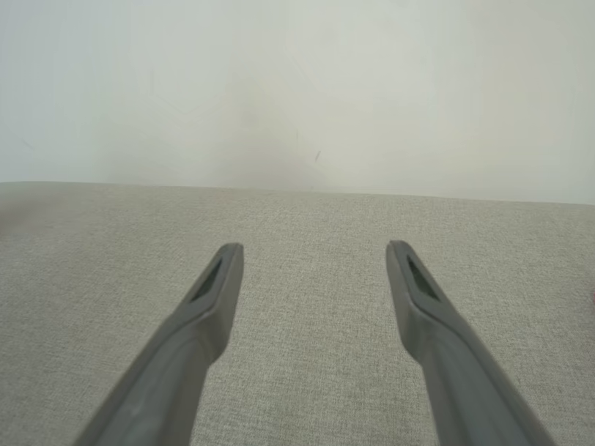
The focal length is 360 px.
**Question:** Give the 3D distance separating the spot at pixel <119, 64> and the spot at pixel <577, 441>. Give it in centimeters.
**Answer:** About 70.9 centimeters.

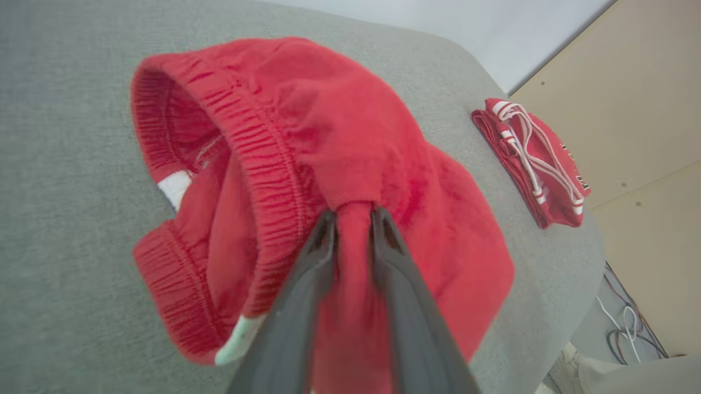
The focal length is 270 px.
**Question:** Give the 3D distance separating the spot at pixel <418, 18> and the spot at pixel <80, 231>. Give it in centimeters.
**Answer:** About 69.6 centimeters.

